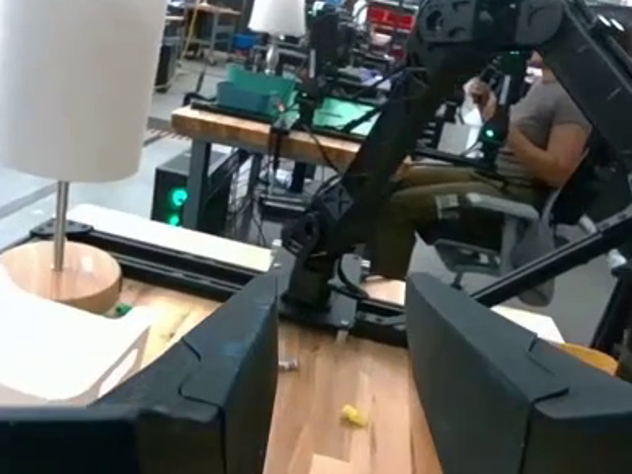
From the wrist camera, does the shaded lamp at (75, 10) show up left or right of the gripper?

Left, judging by the image.

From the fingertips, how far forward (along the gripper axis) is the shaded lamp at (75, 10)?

39.4 centimeters in the pointing direction.

